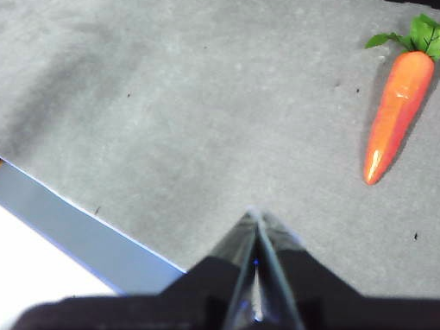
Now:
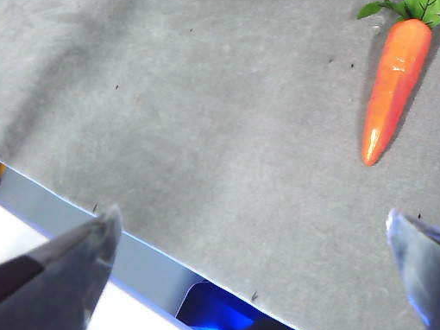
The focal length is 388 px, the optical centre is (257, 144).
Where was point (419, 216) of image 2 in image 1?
[416, 235]
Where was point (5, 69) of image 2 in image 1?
[18, 71]
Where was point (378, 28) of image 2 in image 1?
[383, 58]
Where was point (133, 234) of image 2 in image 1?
[134, 238]
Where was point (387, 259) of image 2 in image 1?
[384, 275]
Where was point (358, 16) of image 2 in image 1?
[365, 46]
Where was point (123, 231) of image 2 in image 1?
[125, 235]
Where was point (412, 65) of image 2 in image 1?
[415, 93]
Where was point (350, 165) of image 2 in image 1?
[352, 183]
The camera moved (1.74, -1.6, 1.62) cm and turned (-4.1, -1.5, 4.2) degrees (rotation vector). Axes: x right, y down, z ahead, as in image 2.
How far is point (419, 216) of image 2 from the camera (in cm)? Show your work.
Same point in image 1: (416, 235)
Lens distortion: small
With the camera's turn undone = (416, 235) rotated by (4.1, 1.5, -4.2) degrees = (431, 195)
Shift in y = 195 - 216 = -21 px
Pixels from centre = 195 - 144 = 51 px
Depth = (focal length · move down - pixels from centre · move ahead) / shift = (388 · (-1.6) - 51 · 1.62) / (-21) = (-620.8 - 82.62) / (-21) = -703.42 / (-21) = 33.5 cm
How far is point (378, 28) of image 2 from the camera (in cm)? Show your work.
Same point in image 1: (383, 58)
Lens distortion: small
With the camera's turn undone = (383, 58) rotated by (4.1, 1.5, -4.2) degrees = (389, 18)
Shift in x = 389 - 378 = 11 px
Pixels from centre = 389 - 257 = 132 px
Depth = (focal length · move right - pixels from centre · move ahead) / shift = (388 · 1.74 - 132 · 1.62) / 11 = (675.12 - 213.84) / 11 = 461.28 / 11 = 41.9 cm
